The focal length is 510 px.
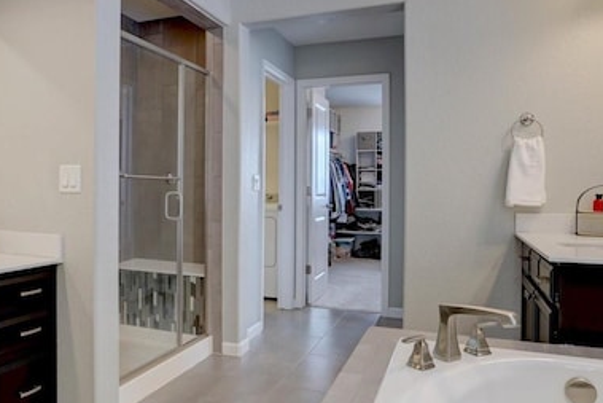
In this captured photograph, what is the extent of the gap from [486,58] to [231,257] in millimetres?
1930

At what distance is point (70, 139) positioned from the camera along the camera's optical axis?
2.17m

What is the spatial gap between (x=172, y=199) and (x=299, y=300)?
81.0 inches

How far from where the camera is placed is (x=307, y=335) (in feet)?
13.0

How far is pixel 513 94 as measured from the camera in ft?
9.62

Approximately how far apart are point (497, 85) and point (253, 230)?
1.83 meters

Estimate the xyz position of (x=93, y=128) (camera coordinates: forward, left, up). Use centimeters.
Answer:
(213, 92, 32)

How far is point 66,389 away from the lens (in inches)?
87.0

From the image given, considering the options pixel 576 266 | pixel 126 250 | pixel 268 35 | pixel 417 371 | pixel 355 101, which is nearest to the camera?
pixel 417 371

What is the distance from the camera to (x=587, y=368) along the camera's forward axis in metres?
1.66

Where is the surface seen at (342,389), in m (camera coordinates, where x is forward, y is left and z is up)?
(1.50, -0.11, -0.53)

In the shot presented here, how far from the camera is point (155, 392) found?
8.97ft

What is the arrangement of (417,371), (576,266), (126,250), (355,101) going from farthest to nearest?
(355,101) > (126,250) > (576,266) > (417,371)

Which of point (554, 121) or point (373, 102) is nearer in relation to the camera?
point (554, 121)

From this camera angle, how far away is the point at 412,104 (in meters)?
3.08

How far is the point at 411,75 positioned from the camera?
10.1 ft

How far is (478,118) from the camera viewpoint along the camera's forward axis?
298 centimetres

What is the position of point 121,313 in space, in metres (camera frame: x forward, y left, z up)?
(2.77, 1.01, -0.63)

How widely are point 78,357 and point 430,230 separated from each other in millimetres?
1998

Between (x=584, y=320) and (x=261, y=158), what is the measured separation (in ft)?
8.18

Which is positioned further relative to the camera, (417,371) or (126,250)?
(126,250)

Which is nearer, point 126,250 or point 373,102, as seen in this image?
point 126,250

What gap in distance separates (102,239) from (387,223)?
9.39 ft
